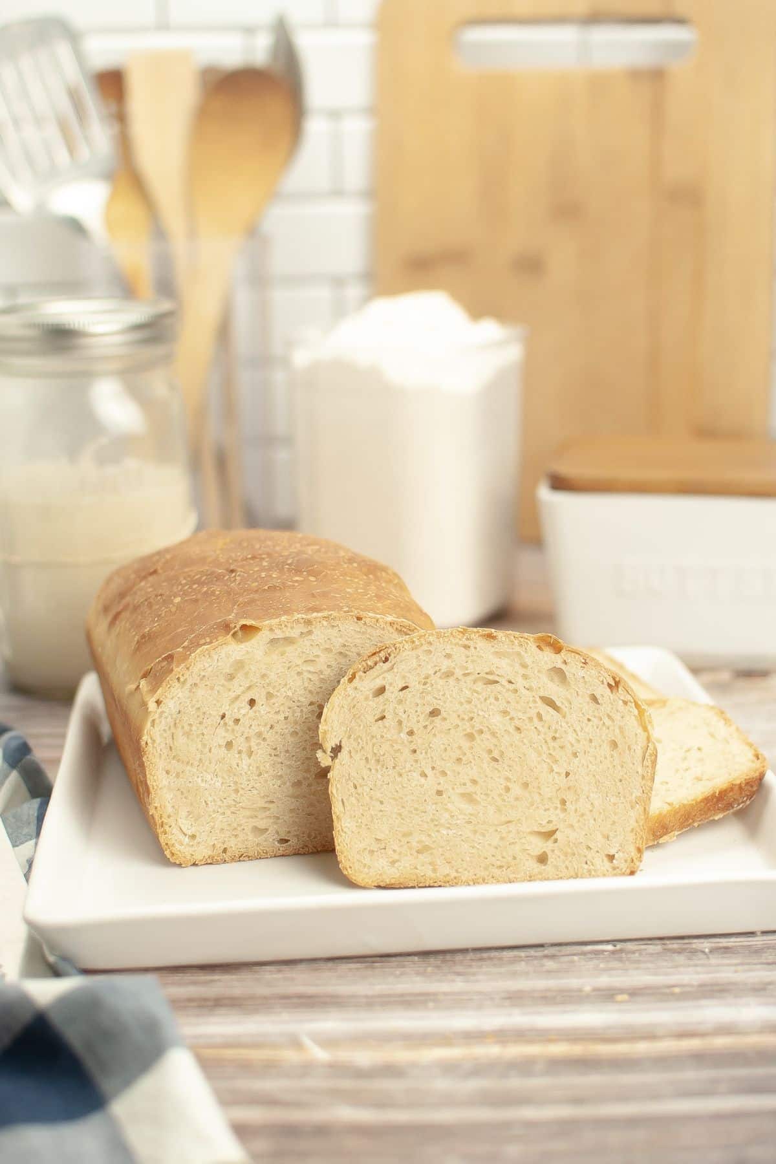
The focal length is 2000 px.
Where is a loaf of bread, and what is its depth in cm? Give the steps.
Position in the image: (237, 683)
Endpoints: (183, 862), (283, 532)
Size in pixels = sqrt((283 - 183)^2 + (862 - 532)^2) = 345 px
Actual size: about 13.0 cm
Distance = focal length * actual size / size in pixels = 2000 * 13.0 / 345 = 75.4 cm
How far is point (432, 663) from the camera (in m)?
0.719
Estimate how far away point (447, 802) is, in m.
0.725
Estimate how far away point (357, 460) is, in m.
0.961
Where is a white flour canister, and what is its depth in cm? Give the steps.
Position in the image: (414, 448)
Endpoints: (382, 299), (454, 623)
Size in pixels = sqrt((454 - 382)^2 + (623 - 299)^2) = 332 px
Actual size: about 16.0 cm
Distance = focal length * actual size / size in pixels = 2000 * 16.0 / 332 = 96.4 cm
